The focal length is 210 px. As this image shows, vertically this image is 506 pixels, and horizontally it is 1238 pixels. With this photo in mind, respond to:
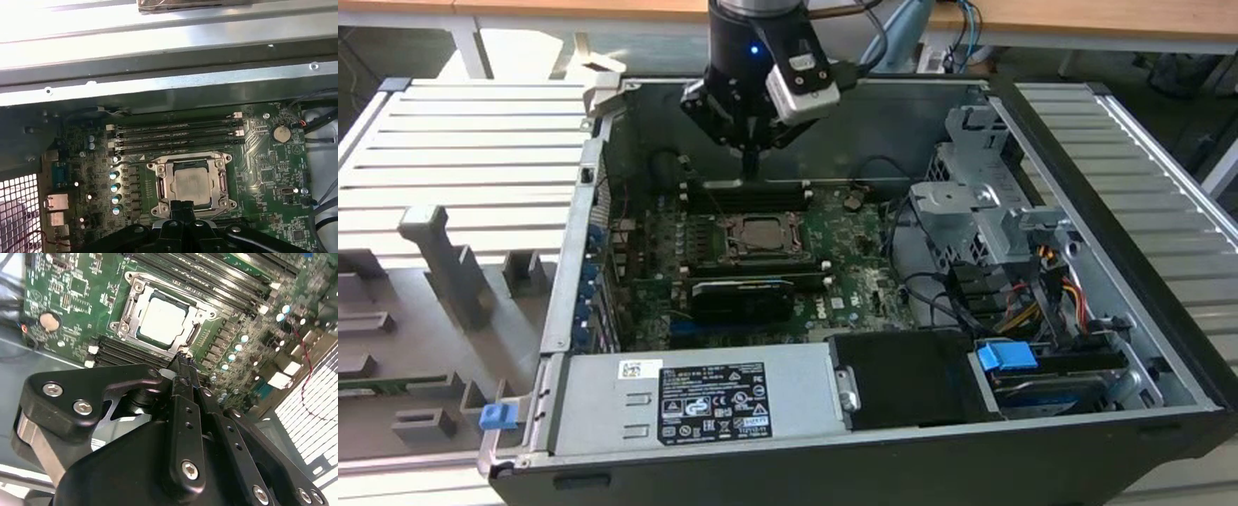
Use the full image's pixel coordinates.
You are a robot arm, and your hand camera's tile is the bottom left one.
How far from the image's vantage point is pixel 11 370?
211 mm

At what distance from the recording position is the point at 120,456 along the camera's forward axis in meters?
0.064

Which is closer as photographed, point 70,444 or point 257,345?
point 70,444

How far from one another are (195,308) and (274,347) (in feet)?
0.335

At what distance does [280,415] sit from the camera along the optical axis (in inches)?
9.48

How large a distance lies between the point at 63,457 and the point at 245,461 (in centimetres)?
6.1

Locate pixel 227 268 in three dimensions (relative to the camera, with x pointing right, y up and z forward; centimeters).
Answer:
(5.8, 10.6, 20.0)

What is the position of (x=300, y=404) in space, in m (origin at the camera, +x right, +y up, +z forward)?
(0.140, -0.028, 0.219)

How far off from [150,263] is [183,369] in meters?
0.121

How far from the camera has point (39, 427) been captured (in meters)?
0.067

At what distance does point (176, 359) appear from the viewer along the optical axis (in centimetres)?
15.5

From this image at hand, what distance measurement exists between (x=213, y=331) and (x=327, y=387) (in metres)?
0.125

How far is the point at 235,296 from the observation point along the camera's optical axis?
214mm

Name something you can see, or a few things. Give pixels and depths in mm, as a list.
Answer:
- cpu cover [127,308]: 218 mm

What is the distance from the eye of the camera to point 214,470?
0.244ft

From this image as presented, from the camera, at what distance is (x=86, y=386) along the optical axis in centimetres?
7.9

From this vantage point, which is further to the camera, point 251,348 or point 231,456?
point 251,348

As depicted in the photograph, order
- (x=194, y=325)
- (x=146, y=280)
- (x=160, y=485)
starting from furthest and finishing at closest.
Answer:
(x=194, y=325), (x=146, y=280), (x=160, y=485)
